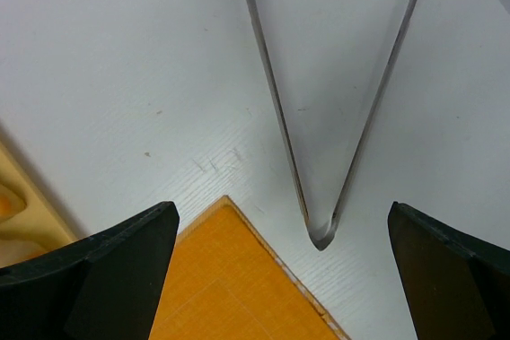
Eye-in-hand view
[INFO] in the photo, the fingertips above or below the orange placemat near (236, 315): Above
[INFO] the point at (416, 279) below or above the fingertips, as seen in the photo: Below
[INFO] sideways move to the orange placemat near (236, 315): Left: 3.9cm
